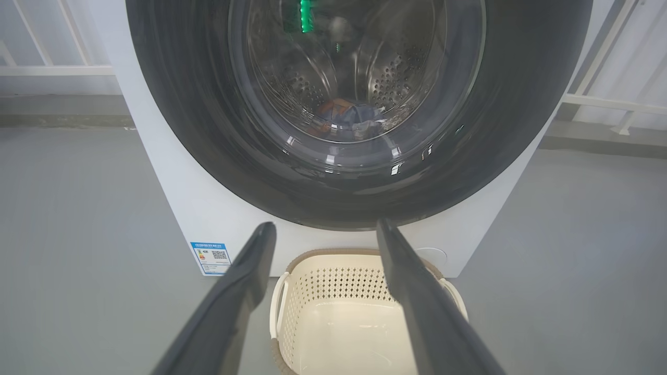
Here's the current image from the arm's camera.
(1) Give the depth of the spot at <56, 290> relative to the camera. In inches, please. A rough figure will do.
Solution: 20 inches
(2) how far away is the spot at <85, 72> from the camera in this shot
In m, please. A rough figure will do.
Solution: 0.91 metres
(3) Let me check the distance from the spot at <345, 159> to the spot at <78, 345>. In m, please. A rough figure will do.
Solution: 0.59 metres
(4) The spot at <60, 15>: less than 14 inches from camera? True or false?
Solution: false
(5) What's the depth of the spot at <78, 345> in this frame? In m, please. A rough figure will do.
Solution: 0.43 metres
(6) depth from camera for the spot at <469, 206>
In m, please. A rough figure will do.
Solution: 0.44 metres
